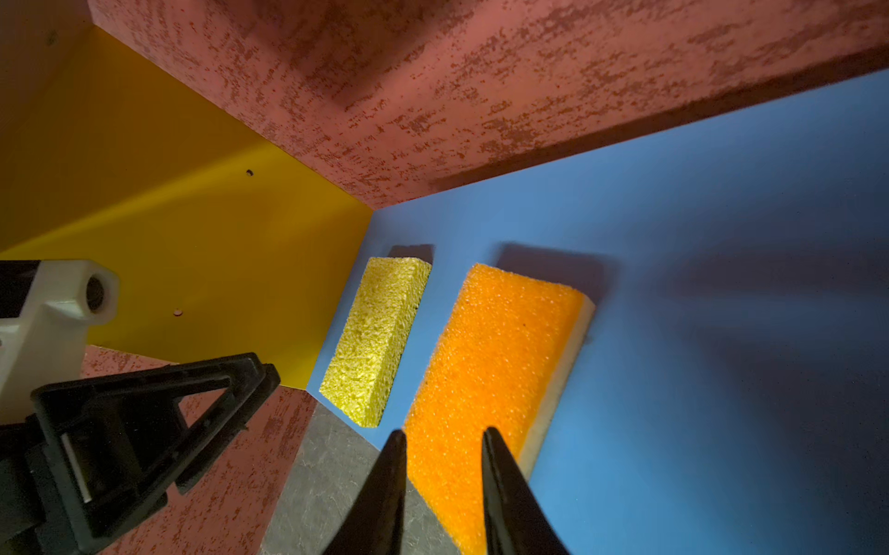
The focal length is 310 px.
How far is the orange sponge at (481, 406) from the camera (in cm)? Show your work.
Physical span ≈ 7.0 cm
Edge pixels: (422, 383), (545, 432)
Apparent span = √((545 − 422)² + (432 − 383)²) = 132 px
Depth = focal length × physical span ÷ apparent span = 310 × 7.0 ÷ 132 = 16.4 cm
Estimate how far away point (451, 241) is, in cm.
24.8
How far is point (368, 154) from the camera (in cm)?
43.2
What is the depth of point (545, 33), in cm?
19.7
